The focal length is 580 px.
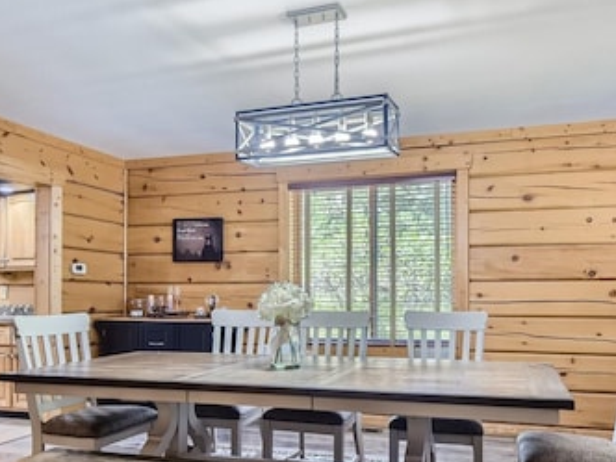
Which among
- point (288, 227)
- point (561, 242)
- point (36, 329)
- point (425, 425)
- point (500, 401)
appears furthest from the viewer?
point (288, 227)

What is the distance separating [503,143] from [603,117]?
0.73m

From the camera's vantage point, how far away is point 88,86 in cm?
379

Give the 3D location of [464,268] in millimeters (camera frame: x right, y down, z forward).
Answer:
(1247, 298, 4516)

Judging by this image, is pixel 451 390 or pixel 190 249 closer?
pixel 451 390

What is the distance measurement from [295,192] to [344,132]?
2.67 m

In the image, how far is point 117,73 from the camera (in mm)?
3572

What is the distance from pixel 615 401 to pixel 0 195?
5.75 m

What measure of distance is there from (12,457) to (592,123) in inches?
186

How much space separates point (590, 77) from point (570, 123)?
0.95 meters

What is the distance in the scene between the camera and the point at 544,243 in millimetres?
4359

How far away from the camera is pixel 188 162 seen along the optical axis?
18.3 ft

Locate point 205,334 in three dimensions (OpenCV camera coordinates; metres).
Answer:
(-0.82, 0.86, 4.77)

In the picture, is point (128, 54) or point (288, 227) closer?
point (128, 54)

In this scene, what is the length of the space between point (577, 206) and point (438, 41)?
6.65ft

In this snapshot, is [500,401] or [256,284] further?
[256,284]

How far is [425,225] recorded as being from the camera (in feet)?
15.5

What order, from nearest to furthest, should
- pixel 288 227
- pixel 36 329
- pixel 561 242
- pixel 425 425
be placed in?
pixel 425 425 → pixel 36 329 → pixel 561 242 → pixel 288 227

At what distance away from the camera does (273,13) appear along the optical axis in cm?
277

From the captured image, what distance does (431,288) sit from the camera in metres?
4.66

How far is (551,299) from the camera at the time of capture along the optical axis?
4302mm

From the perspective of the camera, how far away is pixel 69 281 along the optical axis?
506 cm

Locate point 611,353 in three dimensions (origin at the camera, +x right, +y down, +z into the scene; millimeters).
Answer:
(2254, 907, 4106)
